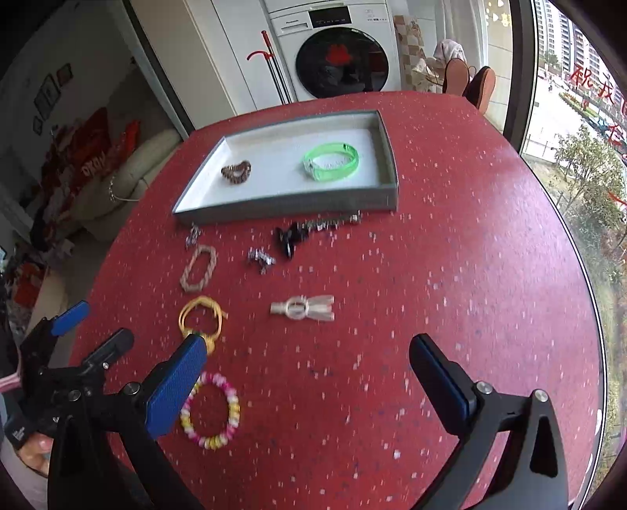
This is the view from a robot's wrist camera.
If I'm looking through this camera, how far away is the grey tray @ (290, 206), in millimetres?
It's about 261 millimetres away.

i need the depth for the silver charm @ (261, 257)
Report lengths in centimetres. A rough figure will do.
That's 24 centimetres.

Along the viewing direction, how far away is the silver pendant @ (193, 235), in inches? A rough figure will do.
Somewhere near 12 inches.

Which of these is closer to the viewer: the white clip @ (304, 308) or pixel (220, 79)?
The white clip @ (304, 308), by the look of it.

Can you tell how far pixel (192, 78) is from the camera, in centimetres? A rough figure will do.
Maybe 79 centimetres.

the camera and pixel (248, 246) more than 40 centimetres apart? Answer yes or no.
no

